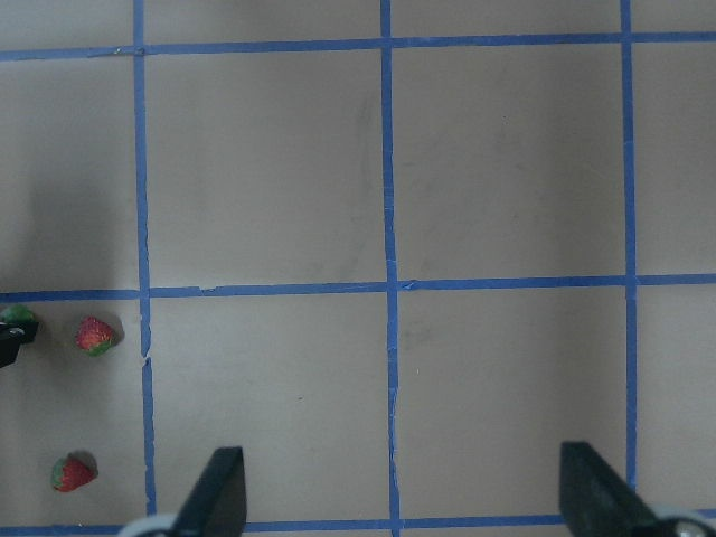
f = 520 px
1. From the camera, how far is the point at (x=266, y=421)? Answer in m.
About 0.514 m from the camera.
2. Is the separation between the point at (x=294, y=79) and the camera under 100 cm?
yes
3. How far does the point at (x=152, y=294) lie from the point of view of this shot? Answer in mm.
That's 511 mm.
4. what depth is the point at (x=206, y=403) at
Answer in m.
Looks like 0.514 m.
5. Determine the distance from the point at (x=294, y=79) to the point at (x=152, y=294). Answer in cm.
About 25.2 cm apart.
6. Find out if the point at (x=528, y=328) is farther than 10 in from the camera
yes
